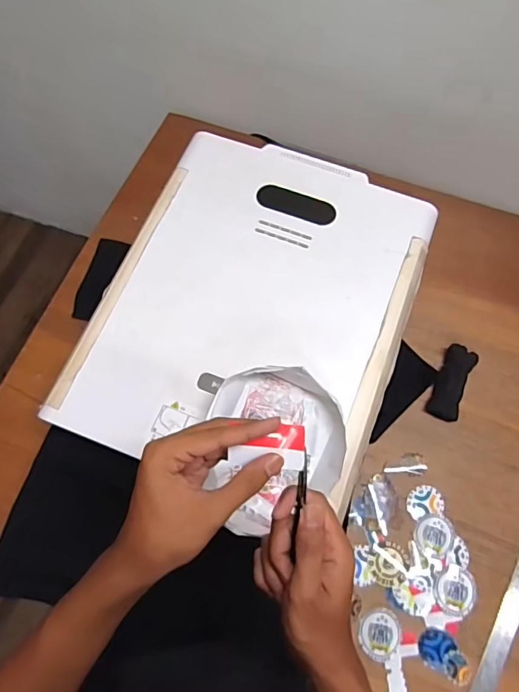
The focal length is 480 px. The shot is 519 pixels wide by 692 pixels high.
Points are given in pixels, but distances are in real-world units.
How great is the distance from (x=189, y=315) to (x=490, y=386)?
517 millimetres

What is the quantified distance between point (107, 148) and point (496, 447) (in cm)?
159.1

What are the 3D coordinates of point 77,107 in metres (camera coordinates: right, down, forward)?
(-0.633, -0.826, 1.649)

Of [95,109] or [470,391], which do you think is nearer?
[470,391]

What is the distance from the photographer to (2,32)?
1533 millimetres

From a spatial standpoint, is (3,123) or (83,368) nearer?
(83,368)

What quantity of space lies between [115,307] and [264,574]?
1.358 feet

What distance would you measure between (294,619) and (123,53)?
5.887ft

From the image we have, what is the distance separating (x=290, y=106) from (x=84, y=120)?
0.938m

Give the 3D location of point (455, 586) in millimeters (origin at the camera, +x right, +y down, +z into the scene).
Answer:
(281, 346, 683)

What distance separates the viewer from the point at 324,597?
0.351 metres

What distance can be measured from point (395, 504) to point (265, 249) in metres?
0.433

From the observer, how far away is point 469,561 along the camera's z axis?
0.696 m

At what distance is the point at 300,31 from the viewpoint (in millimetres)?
987

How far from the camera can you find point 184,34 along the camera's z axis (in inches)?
42.73

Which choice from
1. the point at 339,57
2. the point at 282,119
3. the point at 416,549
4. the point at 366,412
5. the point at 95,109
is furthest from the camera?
the point at 95,109

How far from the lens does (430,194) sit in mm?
985

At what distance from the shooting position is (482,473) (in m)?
0.748

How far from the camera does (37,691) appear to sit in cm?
31.7

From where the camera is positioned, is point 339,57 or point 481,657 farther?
point 339,57

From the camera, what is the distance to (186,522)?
1.105 feet

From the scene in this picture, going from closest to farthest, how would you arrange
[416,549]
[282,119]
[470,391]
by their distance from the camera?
1. [416,549]
2. [470,391]
3. [282,119]

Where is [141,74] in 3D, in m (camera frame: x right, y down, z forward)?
(-0.398, -0.916, 1.600)
